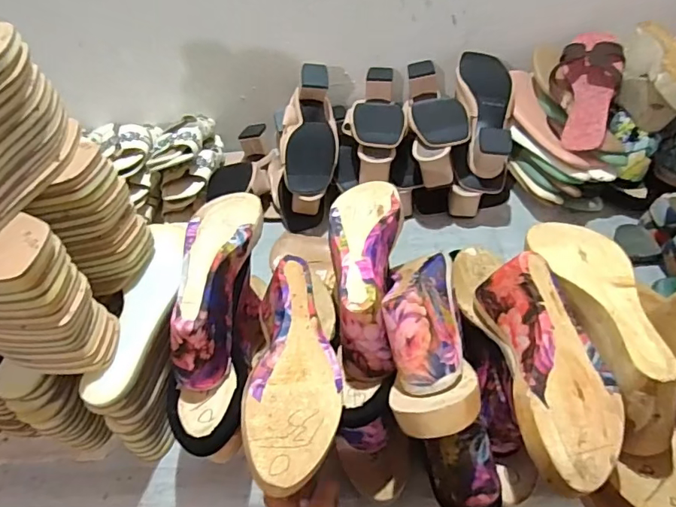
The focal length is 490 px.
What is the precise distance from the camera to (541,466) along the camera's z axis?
16.04 inches

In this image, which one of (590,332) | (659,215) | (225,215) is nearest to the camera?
(590,332)

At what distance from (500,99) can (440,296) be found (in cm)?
45.9

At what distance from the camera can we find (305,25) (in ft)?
2.845

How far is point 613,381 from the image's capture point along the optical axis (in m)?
0.433

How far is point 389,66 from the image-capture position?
35.84 inches

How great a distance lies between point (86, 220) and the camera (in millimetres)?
491

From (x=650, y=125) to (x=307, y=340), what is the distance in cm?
69.3

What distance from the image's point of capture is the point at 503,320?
0.512m

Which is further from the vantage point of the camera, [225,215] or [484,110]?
[484,110]

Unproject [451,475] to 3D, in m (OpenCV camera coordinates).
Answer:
(0.100, 0.199, 0.460)

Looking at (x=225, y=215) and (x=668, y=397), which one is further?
(x=225, y=215)

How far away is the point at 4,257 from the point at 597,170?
32.13 inches

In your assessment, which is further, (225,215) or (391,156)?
(391,156)

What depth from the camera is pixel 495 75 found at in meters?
0.858

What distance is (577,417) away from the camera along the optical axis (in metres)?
0.414

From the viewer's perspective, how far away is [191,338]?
472 mm

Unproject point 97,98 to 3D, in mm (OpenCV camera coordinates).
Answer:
(-505, -324, 979)

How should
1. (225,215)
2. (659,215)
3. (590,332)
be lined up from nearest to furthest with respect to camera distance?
(590,332), (225,215), (659,215)

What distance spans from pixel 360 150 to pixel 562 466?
53.1 cm

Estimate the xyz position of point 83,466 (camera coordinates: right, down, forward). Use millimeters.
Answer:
(-318, 264, 601)

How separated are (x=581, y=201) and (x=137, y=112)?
2.855ft

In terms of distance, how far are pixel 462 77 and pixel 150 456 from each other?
74.8cm
